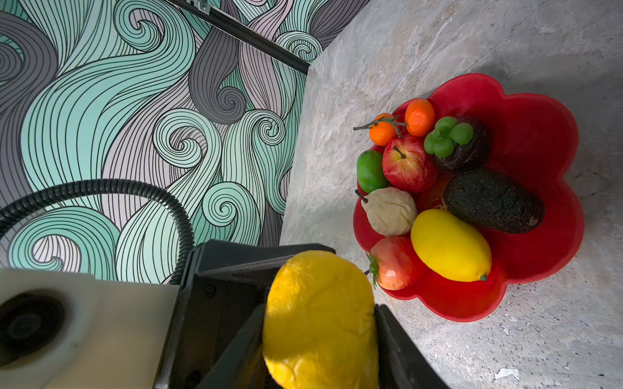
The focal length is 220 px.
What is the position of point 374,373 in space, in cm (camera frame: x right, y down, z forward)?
(1.9, 5.9, 7.6)

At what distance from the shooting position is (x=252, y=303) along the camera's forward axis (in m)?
0.148

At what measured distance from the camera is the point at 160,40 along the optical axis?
630 mm

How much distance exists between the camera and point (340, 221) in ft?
1.562

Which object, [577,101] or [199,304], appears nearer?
[199,304]

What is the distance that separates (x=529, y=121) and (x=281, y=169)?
2.291 ft

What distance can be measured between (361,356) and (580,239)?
7.35 inches

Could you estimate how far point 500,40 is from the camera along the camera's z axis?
26.9 centimetres

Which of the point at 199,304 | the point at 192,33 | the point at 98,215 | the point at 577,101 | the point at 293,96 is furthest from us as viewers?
the point at 293,96

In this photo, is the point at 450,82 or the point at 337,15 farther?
the point at 337,15

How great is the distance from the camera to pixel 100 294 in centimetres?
9.6

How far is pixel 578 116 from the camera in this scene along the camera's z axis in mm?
199

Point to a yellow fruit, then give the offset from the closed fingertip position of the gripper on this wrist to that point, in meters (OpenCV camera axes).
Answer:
(313, 276), offset (-0.001, -0.021, -0.012)

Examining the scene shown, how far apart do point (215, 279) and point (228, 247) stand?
22 millimetres

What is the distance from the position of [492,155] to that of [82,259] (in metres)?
0.850

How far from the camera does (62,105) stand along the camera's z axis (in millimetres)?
536

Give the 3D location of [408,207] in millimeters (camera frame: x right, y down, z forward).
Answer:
(114, 19, 284)

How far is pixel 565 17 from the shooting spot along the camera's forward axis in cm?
22.0
